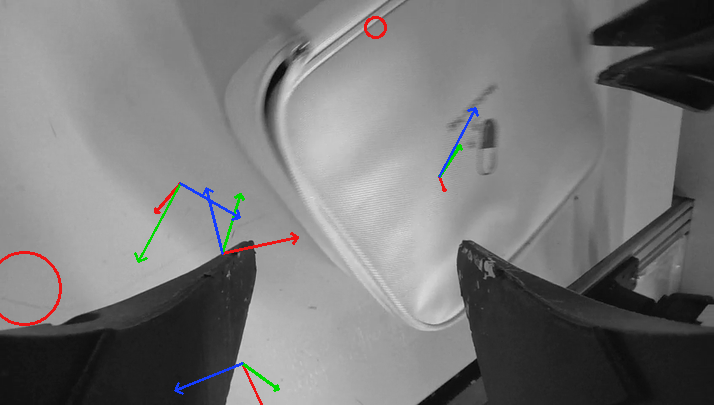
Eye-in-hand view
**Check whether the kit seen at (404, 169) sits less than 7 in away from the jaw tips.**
yes

